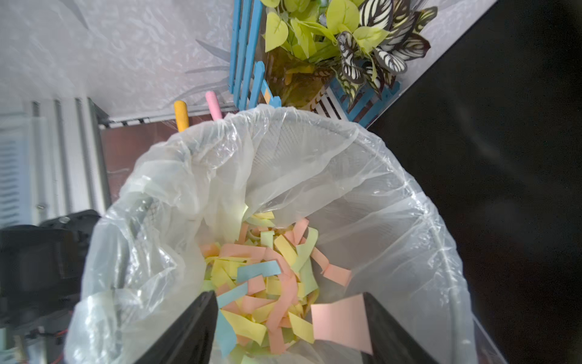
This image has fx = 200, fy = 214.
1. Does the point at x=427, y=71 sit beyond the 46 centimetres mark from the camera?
nope
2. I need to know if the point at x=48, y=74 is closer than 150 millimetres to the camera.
nope
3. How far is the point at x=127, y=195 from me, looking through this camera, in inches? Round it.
approx. 4 inches
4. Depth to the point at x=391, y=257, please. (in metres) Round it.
approx. 0.20 metres
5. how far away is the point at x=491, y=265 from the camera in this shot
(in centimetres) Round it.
approx. 21 centimetres
